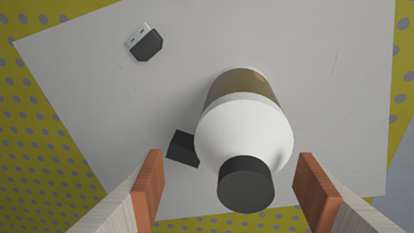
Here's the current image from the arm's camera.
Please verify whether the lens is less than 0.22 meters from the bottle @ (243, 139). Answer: Yes.
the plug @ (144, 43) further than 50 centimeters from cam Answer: No.
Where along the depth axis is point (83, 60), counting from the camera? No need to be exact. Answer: 25 centimeters.
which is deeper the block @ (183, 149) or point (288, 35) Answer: The block @ (183, 149).
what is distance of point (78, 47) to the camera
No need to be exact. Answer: 24 centimeters.
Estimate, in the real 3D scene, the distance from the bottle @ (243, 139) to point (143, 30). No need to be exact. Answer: 16 centimeters.
